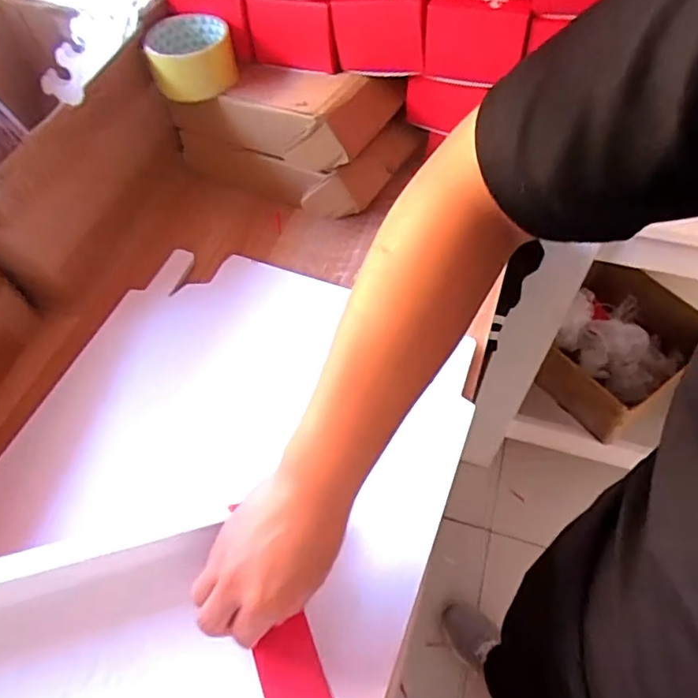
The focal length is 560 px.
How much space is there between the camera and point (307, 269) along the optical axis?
60.8cm

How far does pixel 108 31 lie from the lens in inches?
21.07

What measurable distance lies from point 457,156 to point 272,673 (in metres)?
0.351

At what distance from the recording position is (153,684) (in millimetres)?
370

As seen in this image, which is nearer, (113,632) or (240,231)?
(113,632)

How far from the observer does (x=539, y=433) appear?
1.146 meters

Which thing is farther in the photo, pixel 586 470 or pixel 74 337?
pixel 586 470

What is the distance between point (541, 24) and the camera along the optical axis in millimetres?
479

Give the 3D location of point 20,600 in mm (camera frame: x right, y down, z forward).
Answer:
(-229, 176, 386)

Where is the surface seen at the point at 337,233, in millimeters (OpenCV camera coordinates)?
(-13, -130, 623)

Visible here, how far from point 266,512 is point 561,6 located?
1.532ft

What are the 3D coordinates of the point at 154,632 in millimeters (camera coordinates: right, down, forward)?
(-135, 198, 386)

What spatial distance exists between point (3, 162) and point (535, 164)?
0.396 metres

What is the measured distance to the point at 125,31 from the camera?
530 mm

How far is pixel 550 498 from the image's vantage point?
1.294m

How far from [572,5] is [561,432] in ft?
2.761

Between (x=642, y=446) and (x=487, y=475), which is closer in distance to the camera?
(x=642, y=446)

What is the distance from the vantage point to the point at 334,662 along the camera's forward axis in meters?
0.393

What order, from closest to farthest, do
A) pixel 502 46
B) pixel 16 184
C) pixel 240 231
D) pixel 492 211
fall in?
1. pixel 492 211
2. pixel 16 184
3. pixel 502 46
4. pixel 240 231

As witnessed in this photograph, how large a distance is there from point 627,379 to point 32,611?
1.068 metres

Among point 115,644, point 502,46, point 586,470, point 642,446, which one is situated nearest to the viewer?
point 115,644

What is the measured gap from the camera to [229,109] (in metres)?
0.556

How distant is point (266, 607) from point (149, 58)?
484 millimetres
